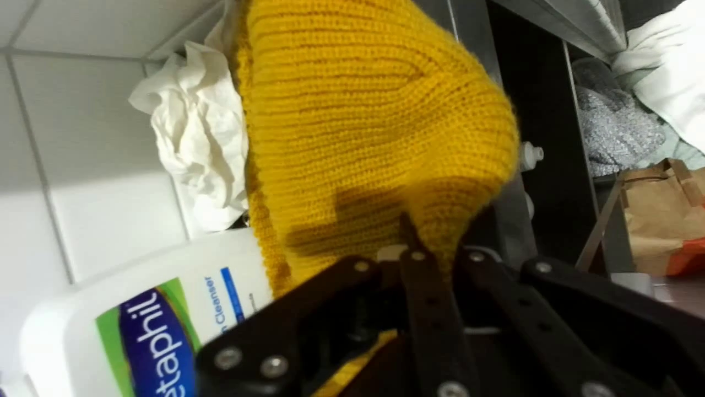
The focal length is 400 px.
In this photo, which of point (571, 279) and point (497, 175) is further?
point (497, 175)

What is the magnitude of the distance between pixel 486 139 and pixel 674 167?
2.466 feet

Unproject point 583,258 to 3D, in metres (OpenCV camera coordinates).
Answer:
(0.191, 0.050, 0.334)

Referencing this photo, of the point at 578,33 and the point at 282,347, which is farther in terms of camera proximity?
the point at 578,33

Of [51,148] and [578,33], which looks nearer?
[51,148]

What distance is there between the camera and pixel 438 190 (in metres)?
0.148

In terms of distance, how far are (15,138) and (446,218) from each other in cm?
23.2

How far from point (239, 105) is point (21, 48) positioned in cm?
13.4

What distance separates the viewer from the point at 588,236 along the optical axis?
387 millimetres

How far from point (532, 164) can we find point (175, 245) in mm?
359

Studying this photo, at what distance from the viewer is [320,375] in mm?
103

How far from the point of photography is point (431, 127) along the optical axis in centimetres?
15.4

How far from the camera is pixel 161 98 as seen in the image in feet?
0.685

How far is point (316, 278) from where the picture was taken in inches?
4.49

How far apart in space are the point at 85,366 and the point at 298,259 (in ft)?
0.343

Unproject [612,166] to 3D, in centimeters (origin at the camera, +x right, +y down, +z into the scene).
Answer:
(37.9, -4.6, 58.9)

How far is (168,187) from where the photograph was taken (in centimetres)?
27.7

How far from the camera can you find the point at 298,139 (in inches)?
6.44

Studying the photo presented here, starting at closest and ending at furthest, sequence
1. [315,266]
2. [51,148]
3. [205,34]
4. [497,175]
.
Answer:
[497,175]
[315,266]
[51,148]
[205,34]

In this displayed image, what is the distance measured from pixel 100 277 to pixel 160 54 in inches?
6.15

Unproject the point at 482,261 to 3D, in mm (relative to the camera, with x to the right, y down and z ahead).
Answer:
(40, 20, 125)

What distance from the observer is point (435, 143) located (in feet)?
0.509

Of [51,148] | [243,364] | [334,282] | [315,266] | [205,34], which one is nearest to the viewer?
[243,364]
